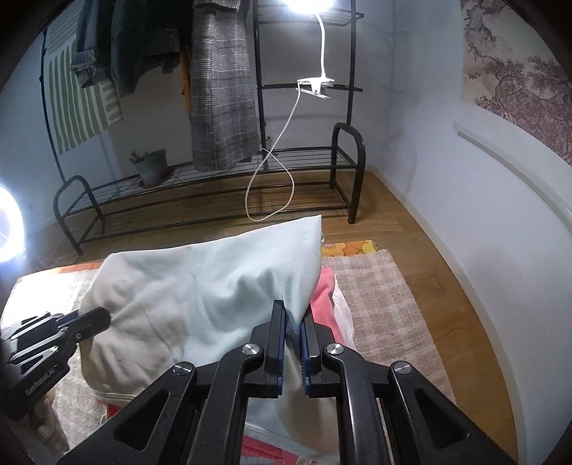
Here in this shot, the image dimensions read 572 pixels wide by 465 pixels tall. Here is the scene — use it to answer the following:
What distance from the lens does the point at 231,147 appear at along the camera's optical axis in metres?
0.571

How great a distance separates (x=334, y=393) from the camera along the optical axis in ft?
0.223

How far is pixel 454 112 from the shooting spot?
50.4 cm

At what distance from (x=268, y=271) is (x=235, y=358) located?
0.226 feet

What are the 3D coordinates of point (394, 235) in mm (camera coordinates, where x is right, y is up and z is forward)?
(442, 53, 841)

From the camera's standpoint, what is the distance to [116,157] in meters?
0.954

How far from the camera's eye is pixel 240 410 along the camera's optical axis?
0.054 meters

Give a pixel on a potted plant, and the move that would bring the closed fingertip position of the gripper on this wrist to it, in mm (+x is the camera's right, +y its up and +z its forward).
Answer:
(150, 165), offset (-534, 358, 562)

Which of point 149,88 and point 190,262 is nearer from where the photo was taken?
point 190,262

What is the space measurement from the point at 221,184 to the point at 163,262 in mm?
1034

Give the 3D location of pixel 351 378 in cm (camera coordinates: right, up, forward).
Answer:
(2.2, -4.4, 6.4)

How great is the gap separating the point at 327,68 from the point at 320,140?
1.391 ft

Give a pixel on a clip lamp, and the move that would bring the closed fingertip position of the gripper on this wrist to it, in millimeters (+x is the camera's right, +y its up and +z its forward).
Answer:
(315, 86), offset (77, 505, 378)

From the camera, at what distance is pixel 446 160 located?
0.635 metres

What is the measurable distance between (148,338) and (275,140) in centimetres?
116.2

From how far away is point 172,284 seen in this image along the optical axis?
18.0 cm

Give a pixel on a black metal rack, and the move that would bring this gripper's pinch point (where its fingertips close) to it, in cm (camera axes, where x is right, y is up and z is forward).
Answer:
(215,190), offset (-37.6, 33.7, 94.3)

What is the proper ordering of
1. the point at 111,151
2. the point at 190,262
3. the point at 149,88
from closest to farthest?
the point at 190,262 → the point at 149,88 → the point at 111,151

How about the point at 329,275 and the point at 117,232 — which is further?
the point at 117,232

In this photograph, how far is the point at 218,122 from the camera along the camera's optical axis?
49.0 cm

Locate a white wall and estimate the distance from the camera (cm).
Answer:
(464, 178), 55.8 cm
